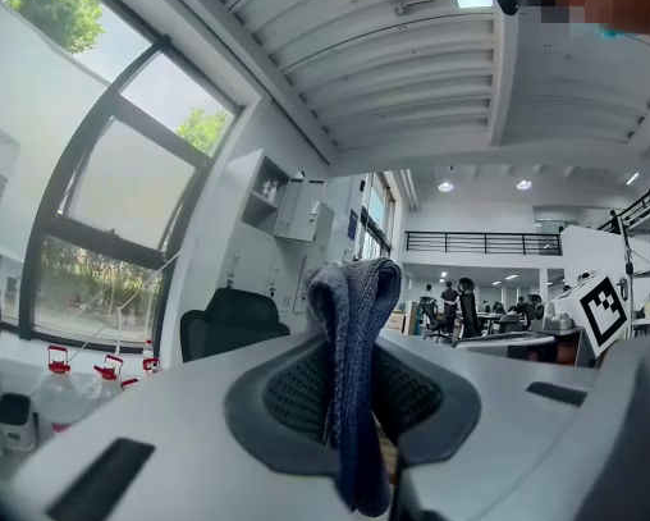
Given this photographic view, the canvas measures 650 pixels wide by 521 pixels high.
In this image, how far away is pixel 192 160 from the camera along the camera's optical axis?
1286 mm

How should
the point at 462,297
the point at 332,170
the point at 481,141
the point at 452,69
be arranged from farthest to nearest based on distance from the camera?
the point at 332,170
the point at 462,297
the point at 481,141
the point at 452,69

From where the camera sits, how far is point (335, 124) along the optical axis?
75.59 inches

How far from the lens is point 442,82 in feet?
3.573

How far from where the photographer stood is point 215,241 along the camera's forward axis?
1.009 metres

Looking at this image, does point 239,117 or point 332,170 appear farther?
point 332,170

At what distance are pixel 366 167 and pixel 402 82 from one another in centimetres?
107.0

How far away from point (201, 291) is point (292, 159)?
1539 mm

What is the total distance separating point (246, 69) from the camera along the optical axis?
3.744 ft

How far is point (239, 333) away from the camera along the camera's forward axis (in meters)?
0.913

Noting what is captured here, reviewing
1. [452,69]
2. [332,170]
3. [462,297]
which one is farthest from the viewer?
[332,170]

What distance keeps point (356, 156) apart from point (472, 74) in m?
1.554

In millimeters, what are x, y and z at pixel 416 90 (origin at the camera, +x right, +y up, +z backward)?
(808, 1533, -1250)

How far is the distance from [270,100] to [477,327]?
3069mm

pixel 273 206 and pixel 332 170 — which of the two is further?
pixel 332 170

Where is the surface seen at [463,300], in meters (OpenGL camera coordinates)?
(1.510, -0.478, -1.843)

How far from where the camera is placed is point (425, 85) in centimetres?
117.2

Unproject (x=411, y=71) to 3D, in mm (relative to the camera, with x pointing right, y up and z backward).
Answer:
(691, 1564, -1073)

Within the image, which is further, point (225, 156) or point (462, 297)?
point (462, 297)

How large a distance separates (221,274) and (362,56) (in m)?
1.897

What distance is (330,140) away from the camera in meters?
2.188

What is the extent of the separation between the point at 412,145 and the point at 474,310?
191.5cm

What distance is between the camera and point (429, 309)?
13.835 feet
